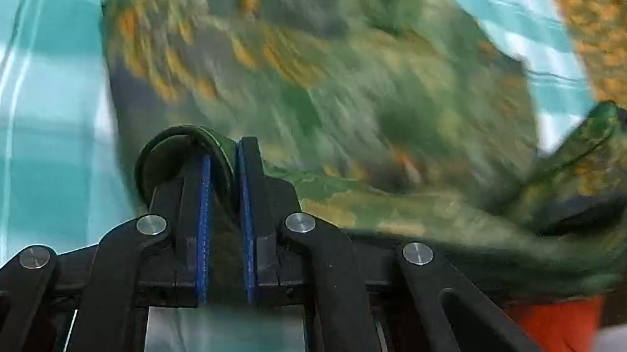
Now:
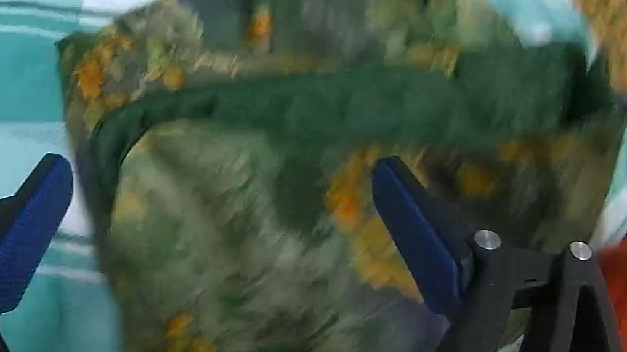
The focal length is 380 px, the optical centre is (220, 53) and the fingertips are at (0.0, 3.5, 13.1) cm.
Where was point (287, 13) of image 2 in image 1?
out of view
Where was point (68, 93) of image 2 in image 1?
[108, 37]
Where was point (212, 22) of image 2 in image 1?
out of view
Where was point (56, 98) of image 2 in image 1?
[98, 41]
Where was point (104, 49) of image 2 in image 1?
[139, 8]
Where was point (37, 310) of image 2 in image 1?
[70, 184]
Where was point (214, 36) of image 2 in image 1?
[216, 5]
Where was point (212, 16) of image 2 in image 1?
out of view
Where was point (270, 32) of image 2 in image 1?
[257, 5]
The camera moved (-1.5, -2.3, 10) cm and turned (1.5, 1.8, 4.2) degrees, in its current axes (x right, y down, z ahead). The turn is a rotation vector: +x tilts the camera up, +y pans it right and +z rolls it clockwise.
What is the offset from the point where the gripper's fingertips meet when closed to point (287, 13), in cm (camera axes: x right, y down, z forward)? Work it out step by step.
In image 1: out of view, so can't triangulate
Depth by eye ~ 29.4 cm
Right of the camera = (x - centre x) * depth / focal length = (287 - 220) * 29.4 / 380 = 5.2 cm
Down from the camera = (y - centre y) * depth / focal length = (13 - 53) * 29.4 / 380 = -3.1 cm
From the fingertips = (right, down, depth) - fingertips = (5.2, -3.1, 29.4) - (0.0, 3.5, 13.1) = (5.2, -6.6, 16.3) cm
Would closing now pinch that exact spot? no
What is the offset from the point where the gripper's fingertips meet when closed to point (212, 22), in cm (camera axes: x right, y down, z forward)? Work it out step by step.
In image 1: out of view, so can't triangulate
Depth by eye ~ 27.2 cm
Right of the camera = (x - centre x) * depth / focal length = (212 - 220) * 27.2 / 380 = -0.6 cm
Down from the camera = (y - centre y) * depth / focal length = (22 - 53) * 27.2 / 380 = -2.2 cm
From the fingertips = (right, down, depth) - fingertips = (-0.6, -2.2, 27.2) - (0.0, 3.5, 13.1) = (-0.6, -5.7, 14.1) cm
Would closing now pinch that exact spot? no
